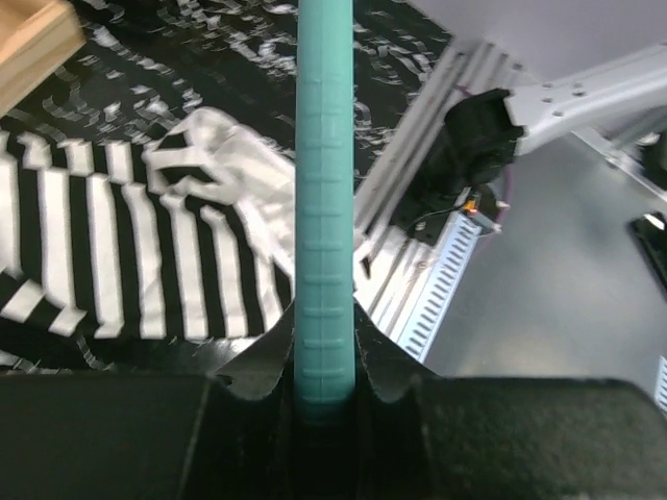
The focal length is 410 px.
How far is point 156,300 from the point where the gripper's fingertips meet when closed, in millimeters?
297

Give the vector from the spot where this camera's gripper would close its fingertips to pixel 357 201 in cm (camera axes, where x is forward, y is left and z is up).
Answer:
(37.3, -3.1, 8.6)

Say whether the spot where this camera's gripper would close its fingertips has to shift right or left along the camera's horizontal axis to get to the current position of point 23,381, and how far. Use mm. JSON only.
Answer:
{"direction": "left", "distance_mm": 25}

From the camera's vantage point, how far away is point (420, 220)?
1.730 ft

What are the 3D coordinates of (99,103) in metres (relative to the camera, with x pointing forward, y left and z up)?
(0.459, 0.269, 0.171)

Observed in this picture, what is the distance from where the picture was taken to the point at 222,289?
1.374 feet

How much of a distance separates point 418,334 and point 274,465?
17.11 inches

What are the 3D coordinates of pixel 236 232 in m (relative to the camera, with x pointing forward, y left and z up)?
(0.420, 0.102, 0.022)

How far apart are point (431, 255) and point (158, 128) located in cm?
36.7

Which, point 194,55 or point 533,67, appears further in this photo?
point 533,67

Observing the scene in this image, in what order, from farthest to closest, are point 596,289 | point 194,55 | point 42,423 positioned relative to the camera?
point 596,289, point 194,55, point 42,423

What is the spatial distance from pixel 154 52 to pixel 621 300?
732mm

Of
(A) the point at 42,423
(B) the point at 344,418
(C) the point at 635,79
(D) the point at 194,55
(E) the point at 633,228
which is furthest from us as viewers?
(E) the point at 633,228

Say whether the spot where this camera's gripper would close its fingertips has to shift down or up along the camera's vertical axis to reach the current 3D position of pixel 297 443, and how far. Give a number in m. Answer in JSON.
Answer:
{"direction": "down", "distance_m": 0.017}

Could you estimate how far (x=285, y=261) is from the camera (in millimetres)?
429

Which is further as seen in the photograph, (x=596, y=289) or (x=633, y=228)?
(x=633, y=228)

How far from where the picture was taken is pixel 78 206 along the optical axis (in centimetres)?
37.8

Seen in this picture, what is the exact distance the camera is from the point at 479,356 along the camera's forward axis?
50.1cm

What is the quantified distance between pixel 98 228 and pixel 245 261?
0.141 m

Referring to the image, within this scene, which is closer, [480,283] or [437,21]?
[480,283]

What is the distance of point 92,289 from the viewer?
37.0 cm

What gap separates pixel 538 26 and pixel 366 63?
0.294 metres

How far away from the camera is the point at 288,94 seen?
540 millimetres

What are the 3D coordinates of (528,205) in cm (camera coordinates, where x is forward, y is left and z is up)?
(60.4, -29.0, 7.2)

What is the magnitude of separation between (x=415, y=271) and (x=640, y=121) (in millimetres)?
494

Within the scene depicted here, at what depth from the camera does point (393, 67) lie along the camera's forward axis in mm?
613

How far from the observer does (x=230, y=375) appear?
7.5 cm
